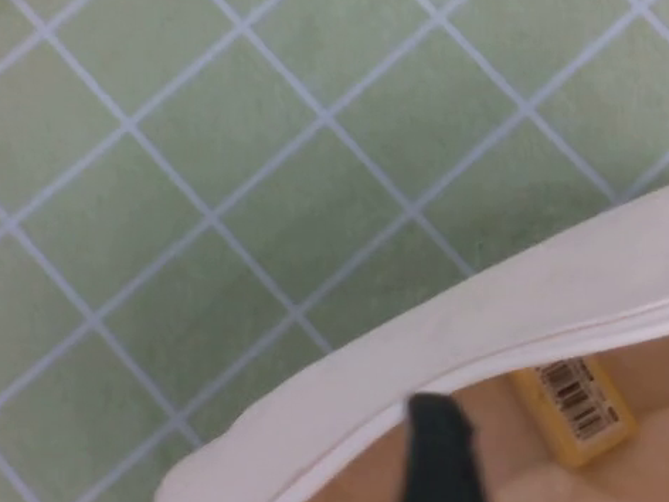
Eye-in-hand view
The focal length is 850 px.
- Could you estimate how far the tan-yellow eraser is from the camera?
- 0.278 meters.
- What distance is there between point (522,26) and point (481,134)?
- 0.041 meters.
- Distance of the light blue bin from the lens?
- Not in this picture.
- Tell me if point (335,234) is nearer to the camera than 0.64 meters.
- Yes.
